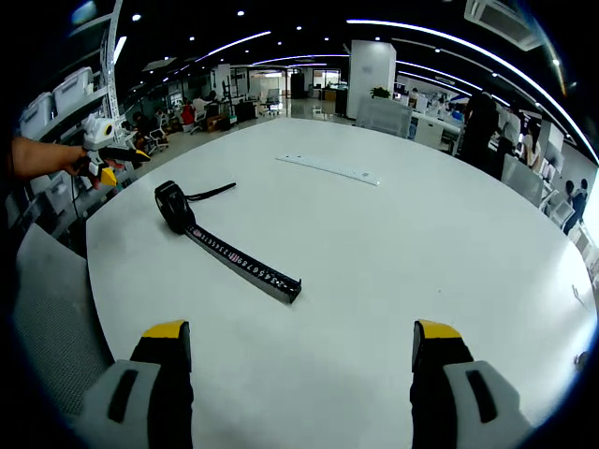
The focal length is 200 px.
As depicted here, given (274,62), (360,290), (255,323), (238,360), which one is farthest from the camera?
(274,62)

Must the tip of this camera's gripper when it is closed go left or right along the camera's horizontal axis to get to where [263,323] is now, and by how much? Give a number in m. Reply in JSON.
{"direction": "left", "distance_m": 0.048}

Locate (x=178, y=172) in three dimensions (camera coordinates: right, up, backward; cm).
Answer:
(-39.4, 18.7, -51.9)

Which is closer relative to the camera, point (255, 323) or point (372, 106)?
point (255, 323)

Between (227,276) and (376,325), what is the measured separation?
199mm

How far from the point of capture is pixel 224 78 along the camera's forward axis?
14.369 ft

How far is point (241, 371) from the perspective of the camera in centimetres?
15.9

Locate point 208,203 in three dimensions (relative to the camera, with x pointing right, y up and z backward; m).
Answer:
(-0.198, 0.059, -0.379)

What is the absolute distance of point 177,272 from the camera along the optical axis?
249 mm

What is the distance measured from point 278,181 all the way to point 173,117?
618.8 cm

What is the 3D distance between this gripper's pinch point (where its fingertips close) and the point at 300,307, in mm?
98

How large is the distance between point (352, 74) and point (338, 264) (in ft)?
18.207

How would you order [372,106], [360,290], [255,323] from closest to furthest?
[255,323] → [360,290] → [372,106]

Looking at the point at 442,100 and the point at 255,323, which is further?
the point at 442,100

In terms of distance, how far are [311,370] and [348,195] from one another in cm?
32.4

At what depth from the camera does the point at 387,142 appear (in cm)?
72.0

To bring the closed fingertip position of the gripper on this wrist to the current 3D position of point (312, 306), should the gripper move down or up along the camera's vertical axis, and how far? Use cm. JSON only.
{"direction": "down", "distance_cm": 2.6}

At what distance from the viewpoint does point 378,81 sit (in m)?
3.621

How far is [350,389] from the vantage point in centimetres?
14.6

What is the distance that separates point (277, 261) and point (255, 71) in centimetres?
678.1

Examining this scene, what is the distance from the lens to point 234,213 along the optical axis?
1.153ft

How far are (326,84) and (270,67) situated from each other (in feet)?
6.250

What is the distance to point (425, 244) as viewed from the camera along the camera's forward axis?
0.289m

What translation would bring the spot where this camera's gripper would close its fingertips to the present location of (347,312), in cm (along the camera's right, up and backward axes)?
(4.9, -3.3, -8.8)

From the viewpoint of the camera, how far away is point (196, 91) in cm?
436.6

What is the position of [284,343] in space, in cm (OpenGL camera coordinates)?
(-2.0, -12.0, -18.7)

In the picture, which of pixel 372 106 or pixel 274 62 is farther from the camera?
pixel 274 62
